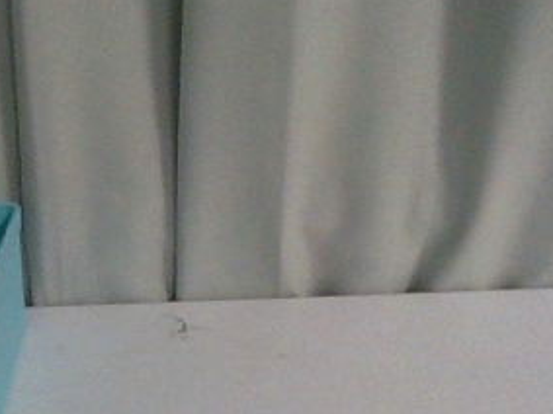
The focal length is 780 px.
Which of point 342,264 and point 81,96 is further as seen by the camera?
point 342,264

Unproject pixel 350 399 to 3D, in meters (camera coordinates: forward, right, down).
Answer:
(0.538, 0.050, 0.133)

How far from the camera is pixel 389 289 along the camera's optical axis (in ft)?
2.177

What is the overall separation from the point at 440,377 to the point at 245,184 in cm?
19.6

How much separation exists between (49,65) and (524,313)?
1.351 ft

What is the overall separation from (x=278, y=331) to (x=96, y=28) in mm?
261

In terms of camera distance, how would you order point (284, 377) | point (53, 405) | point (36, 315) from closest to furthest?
point (53, 405) → point (284, 377) → point (36, 315)

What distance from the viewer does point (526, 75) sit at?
0.572 m

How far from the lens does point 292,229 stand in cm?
61.0

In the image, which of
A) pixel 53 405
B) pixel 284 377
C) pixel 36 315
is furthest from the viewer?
pixel 36 315

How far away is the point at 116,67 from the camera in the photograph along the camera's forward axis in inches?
20.74

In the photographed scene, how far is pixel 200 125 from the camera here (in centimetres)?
54.7

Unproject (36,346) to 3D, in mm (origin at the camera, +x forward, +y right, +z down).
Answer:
(566, -182, 105)

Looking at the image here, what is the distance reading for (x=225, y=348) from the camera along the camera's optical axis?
1.900 feet

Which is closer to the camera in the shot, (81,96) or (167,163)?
(81,96)

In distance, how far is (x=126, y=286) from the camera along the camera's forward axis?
0.616 meters

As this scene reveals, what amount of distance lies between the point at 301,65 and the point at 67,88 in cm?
15.8

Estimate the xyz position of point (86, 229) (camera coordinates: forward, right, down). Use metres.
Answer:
(0.582, -0.144, 0.017)

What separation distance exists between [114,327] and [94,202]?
101 mm

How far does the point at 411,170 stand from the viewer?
0.612 m

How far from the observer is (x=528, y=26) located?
554mm

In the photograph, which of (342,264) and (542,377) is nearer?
(542,377)

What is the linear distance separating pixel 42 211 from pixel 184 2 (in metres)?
0.181
